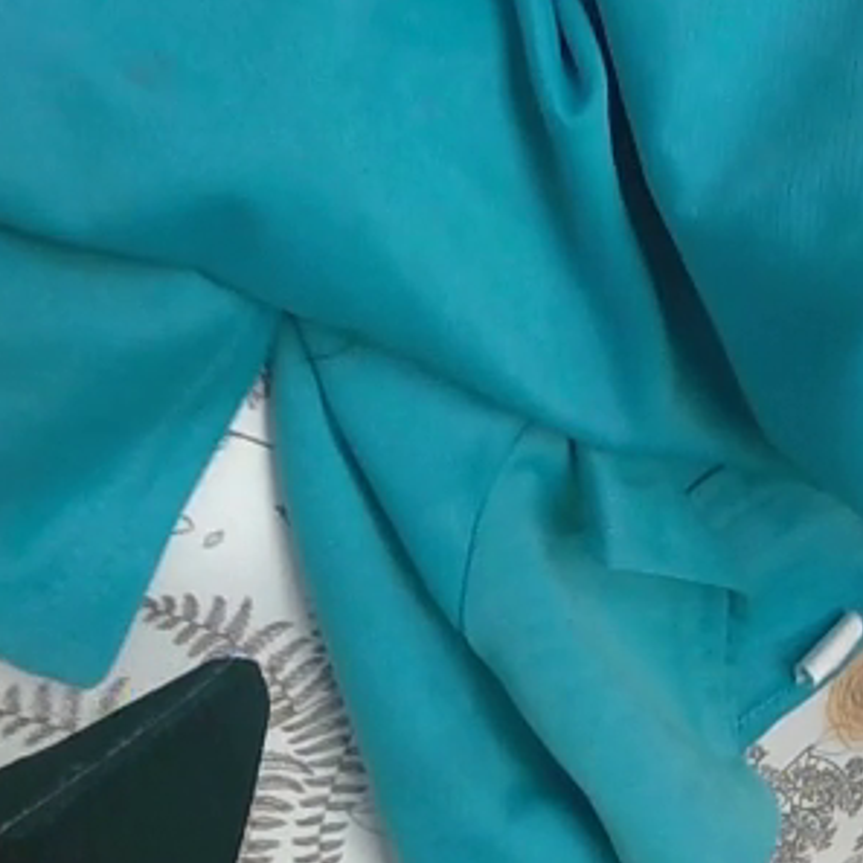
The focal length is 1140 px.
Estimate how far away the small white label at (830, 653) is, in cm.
32.6
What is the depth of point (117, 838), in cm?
10.5
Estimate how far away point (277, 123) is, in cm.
18.2
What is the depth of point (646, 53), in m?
0.197
